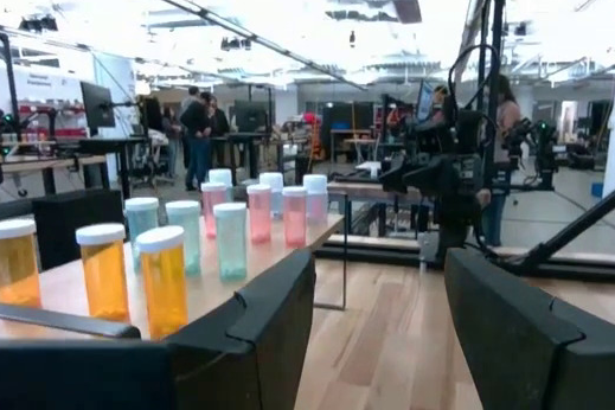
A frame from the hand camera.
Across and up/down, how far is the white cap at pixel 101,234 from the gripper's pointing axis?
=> 166 millimeters to the left, 45 millimeters down
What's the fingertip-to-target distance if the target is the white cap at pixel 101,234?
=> 209 millimeters
